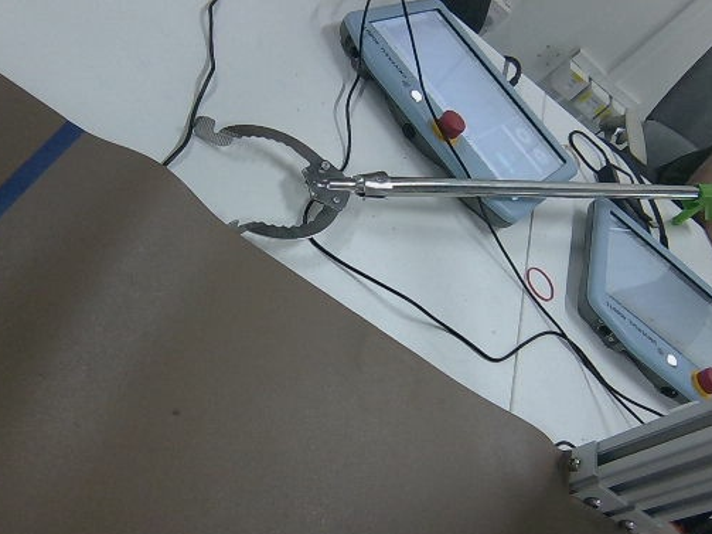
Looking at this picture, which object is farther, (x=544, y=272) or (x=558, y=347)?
(x=544, y=272)

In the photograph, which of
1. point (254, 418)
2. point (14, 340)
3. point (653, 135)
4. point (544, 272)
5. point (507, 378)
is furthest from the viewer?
point (653, 135)

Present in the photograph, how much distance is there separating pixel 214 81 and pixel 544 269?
0.411 m

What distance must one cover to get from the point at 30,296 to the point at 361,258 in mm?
335

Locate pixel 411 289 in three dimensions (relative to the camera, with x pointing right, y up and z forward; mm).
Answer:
(51, -21, 607)

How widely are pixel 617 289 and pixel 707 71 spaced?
1.066 m

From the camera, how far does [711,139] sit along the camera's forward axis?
5.433ft

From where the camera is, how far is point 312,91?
2.223ft

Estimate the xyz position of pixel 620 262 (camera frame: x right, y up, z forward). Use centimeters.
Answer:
(32.3, 0.5, 81.1)

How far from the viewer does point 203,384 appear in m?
0.318

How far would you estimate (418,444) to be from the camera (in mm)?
376

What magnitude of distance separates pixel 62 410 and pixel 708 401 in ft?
1.117

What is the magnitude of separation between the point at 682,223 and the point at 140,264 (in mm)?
950

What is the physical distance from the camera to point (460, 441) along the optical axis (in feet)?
1.298

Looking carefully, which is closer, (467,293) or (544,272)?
(467,293)

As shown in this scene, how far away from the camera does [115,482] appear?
272 millimetres

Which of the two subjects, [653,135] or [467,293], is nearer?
[467,293]

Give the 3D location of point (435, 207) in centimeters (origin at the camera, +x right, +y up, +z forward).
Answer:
(8.3, 6.2, 69.3)

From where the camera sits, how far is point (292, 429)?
13.15 inches

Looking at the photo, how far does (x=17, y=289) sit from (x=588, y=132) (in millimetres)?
920

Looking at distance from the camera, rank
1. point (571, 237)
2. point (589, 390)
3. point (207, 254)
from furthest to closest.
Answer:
point (571, 237) → point (589, 390) → point (207, 254)

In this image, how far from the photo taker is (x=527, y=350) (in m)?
0.660

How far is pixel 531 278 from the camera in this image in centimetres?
72.8
